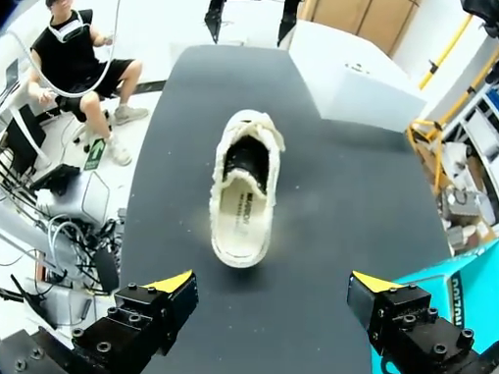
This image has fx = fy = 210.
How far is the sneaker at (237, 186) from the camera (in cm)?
25.6
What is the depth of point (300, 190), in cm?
34.8
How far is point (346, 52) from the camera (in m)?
0.592
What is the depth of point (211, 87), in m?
0.424
